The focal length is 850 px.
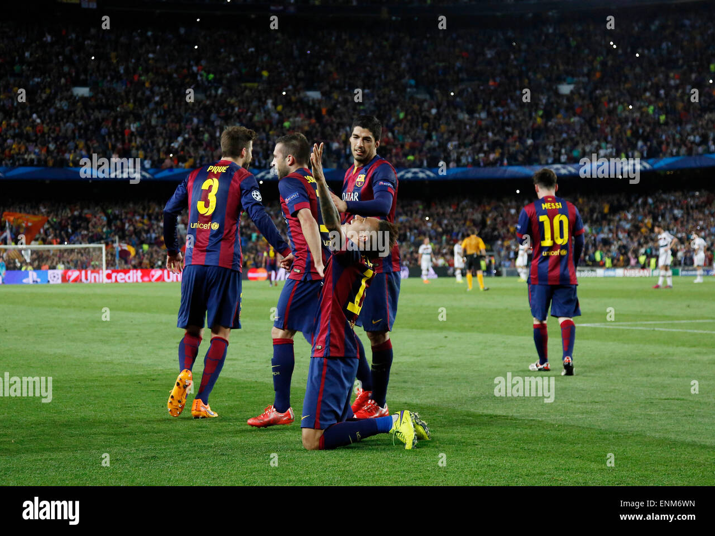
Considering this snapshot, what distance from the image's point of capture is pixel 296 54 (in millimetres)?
54319

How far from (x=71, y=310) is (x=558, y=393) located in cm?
1434

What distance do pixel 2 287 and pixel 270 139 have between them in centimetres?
2080

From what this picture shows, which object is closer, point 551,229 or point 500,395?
point 500,395

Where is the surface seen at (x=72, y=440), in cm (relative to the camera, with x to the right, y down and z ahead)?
(-195, 118, 582)

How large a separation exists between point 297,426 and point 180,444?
1037mm

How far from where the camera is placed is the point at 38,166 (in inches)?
1779

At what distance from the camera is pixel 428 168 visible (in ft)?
163

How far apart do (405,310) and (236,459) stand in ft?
46.6

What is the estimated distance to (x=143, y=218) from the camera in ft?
157

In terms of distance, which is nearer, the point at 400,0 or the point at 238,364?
the point at 238,364

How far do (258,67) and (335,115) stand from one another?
20.6 feet

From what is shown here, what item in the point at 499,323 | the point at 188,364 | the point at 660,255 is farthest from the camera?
the point at 660,255

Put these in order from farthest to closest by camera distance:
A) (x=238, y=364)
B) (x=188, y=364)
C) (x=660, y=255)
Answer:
(x=660, y=255) → (x=238, y=364) → (x=188, y=364)

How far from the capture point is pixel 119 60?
5106 centimetres

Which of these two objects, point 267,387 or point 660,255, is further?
point 660,255

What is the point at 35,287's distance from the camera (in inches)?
1295

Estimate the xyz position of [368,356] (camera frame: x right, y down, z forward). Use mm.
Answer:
(146, 1206, 11625)

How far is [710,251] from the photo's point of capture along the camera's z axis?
154 feet

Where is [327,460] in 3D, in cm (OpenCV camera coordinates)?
(-18, 117, 518)

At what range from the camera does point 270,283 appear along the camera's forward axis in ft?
115

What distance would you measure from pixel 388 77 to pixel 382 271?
1898 inches

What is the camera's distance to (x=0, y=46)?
48.2 meters
